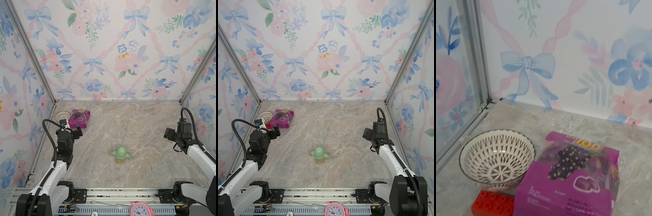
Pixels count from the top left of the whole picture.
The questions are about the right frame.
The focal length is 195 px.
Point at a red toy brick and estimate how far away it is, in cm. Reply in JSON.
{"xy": [492, 207], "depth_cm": 28.5}
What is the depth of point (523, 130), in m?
0.449
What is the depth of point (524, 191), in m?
0.262
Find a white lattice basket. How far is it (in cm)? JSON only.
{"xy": [496, 162], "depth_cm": 34.6}
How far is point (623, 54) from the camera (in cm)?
45.5
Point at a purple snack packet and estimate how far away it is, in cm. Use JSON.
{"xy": [566, 193], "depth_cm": 26.0}
